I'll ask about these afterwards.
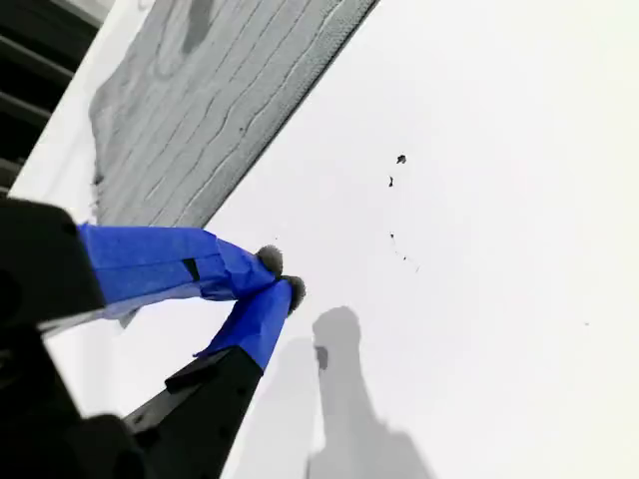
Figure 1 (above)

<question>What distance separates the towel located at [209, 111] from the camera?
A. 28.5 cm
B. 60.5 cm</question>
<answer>A</answer>
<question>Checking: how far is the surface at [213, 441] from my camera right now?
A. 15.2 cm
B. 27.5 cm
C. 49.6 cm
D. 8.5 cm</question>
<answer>D</answer>
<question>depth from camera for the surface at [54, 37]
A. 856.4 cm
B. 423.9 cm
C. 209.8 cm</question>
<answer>C</answer>
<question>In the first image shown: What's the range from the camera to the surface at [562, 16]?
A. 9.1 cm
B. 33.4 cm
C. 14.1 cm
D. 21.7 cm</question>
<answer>C</answer>
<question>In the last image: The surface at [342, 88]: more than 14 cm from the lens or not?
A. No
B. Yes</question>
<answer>B</answer>
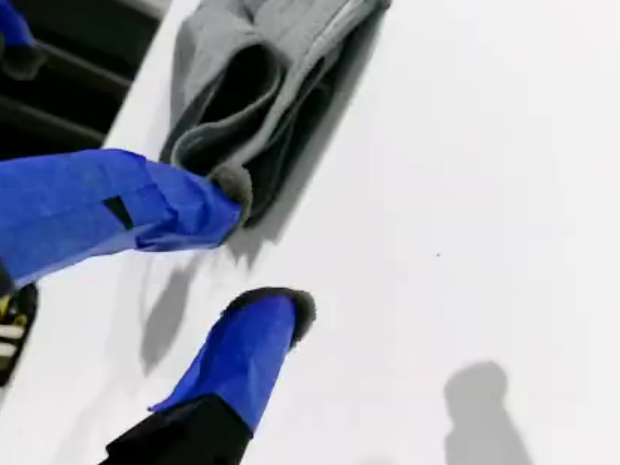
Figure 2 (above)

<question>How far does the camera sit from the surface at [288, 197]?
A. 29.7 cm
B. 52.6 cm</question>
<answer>A</answer>
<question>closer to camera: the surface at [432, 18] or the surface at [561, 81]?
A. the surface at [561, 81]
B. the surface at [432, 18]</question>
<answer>A</answer>
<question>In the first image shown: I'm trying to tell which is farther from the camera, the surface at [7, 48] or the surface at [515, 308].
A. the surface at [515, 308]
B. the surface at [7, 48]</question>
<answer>B</answer>
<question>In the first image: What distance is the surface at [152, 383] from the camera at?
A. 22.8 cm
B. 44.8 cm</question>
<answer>A</answer>
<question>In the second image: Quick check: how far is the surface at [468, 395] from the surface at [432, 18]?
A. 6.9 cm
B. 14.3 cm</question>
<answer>B</answer>
